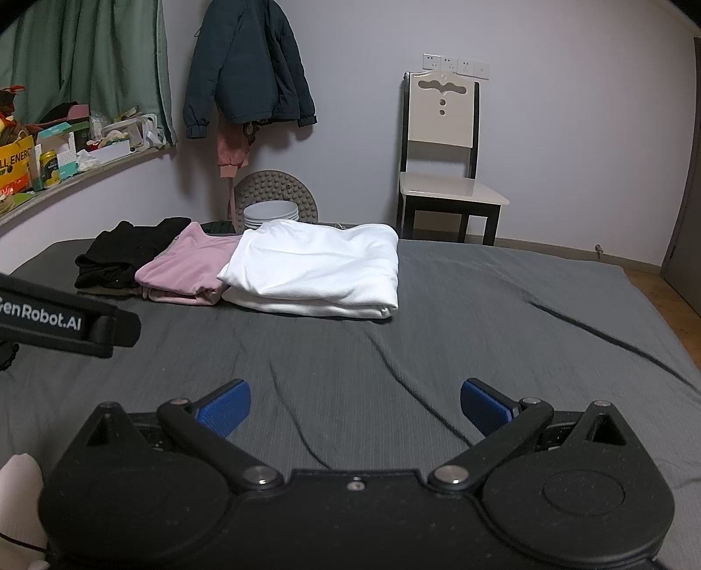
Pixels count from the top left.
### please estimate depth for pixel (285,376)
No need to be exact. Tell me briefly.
Roughly 30 cm from the viewpoint.

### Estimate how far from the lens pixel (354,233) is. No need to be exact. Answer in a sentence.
I'd estimate 47 cm.

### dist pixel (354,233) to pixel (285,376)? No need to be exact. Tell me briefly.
Around 25 cm, point to point.

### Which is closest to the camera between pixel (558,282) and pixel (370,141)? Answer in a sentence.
Pixel (558,282) is nearer.

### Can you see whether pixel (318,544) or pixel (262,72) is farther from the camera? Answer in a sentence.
Pixel (262,72) lies farther out.

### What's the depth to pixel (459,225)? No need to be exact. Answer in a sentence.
It's about 153 cm away.

